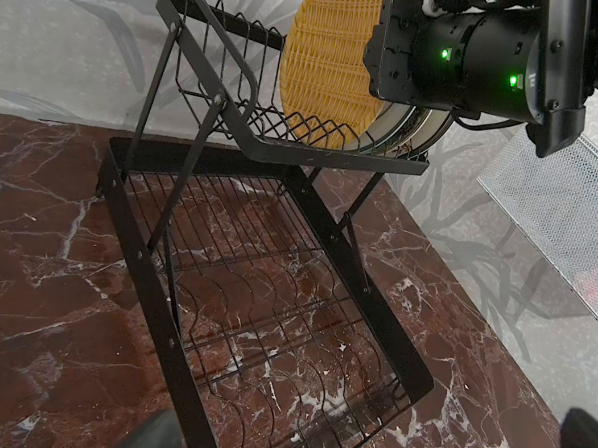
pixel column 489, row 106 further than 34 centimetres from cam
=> no
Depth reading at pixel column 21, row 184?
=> 48.3 centimetres
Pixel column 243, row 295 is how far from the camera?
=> 52.1 centimetres
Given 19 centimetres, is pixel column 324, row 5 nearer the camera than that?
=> no
